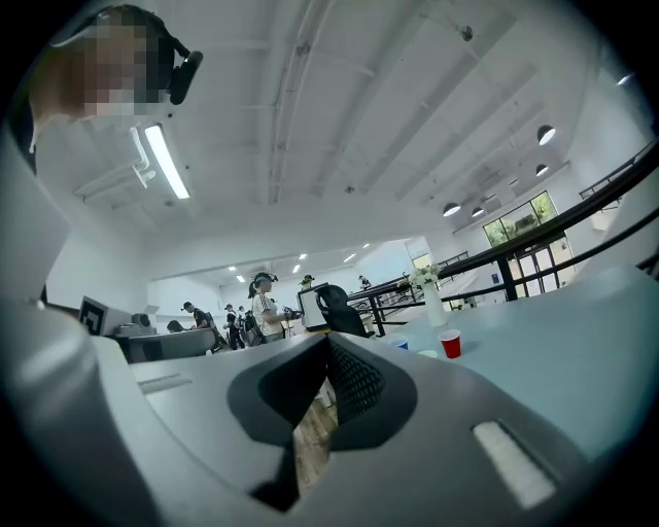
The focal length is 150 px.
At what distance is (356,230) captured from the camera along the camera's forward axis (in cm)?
399.7

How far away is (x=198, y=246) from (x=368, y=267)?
15.950 feet

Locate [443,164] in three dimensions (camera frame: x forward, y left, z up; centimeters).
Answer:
(335.9, -309.1, 259.3)

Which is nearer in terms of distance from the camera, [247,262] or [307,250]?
[247,262]

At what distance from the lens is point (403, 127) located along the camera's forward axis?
7.872ft

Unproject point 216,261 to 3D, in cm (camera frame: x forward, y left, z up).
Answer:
(274.0, 231.5, -8.0)

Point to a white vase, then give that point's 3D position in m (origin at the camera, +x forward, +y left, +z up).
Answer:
(431,302), at (0.722, -0.532, -0.233)

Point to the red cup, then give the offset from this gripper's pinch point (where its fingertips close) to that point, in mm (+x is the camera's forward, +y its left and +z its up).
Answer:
(450,344), offset (279, -386, -221)

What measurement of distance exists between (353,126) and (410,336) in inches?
118.91

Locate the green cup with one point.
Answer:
[428, 353]

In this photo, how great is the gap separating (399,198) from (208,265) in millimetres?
5460

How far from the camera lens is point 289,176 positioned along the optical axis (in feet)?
9.872

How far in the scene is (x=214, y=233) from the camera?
2.828 meters

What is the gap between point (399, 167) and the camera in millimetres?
3527

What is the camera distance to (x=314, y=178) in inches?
130.03

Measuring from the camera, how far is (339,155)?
2.735 m

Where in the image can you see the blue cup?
(400,344)

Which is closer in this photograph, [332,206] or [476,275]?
[332,206]

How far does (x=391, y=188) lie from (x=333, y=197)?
1.942 meters

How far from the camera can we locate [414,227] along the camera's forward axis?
187.40 inches

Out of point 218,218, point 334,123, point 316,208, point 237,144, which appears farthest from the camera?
point 316,208
